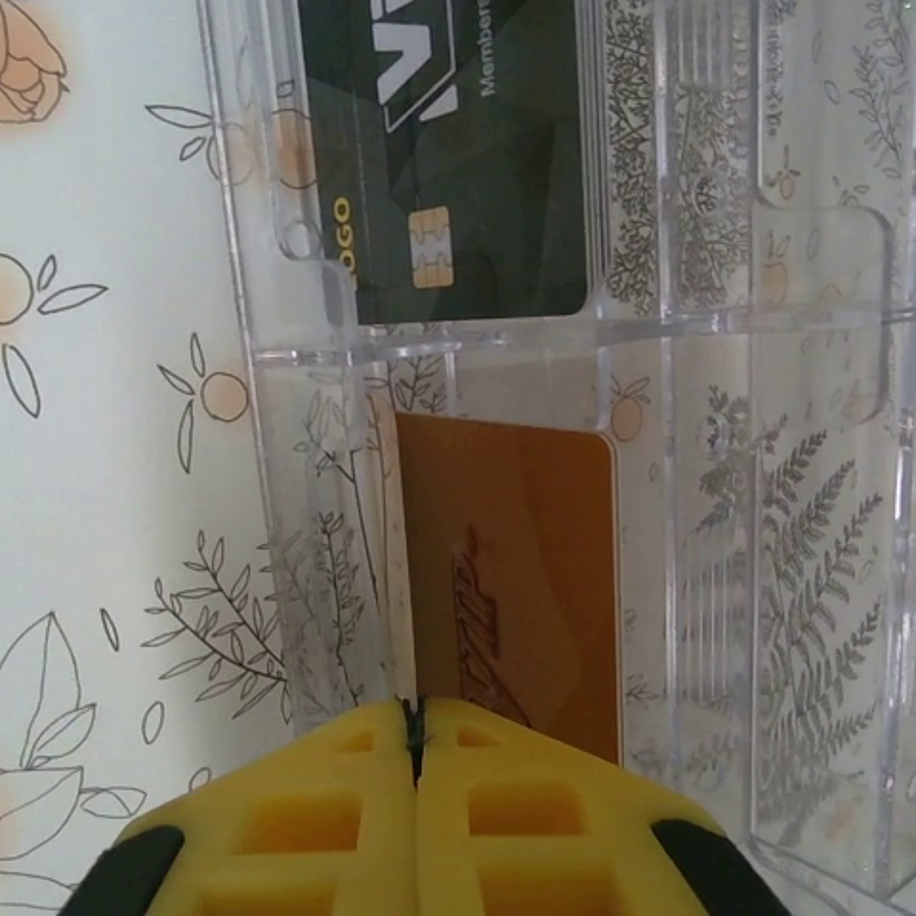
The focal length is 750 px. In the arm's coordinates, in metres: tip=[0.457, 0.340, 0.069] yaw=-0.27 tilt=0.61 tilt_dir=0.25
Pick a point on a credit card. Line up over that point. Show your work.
Credit card: pixel (443, 100)
Spot straight below the gripper: (268, 621)
Offset right in the image ~ 0.015 m
Offset up in the image ~ 0.083 m
Image right, in the arm's axes = (cos(yaw), sin(yaw)) = (cos(-0.27), sin(-0.27)) = (0.964, -0.267)
Image up, in the arm's axes = (-sin(yaw), cos(yaw)) = (0.267, 0.964)
Move = offset right * image right + offset up * image up = 0.015 * (0.964, -0.267) + 0.083 * (0.267, 0.964) = (0.037, 0.076) m
Target = tip + move = (0.457, 0.340) + (0.037, 0.076) = (0.494, 0.416) m
Distance to move = sqrt(0.037**2 + 0.076**2) = 0.085 m
Lined up already (within 0.02 m)? 0.085 >= 0.02, so no
